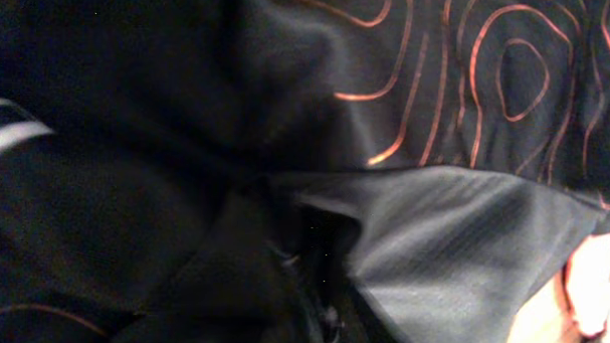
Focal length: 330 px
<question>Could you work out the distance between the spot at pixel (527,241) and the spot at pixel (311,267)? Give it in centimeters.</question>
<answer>approx. 9.5 cm</answer>
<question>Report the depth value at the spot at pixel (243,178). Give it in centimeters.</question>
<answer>approx. 9.4 cm</answer>
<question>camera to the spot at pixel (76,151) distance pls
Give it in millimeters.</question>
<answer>approx. 75 mm</answer>
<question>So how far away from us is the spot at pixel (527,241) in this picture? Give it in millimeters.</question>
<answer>approx. 131 mm</answer>
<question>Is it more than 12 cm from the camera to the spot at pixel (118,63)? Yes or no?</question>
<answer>no</answer>
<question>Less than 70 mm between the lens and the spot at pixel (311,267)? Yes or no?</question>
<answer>no</answer>
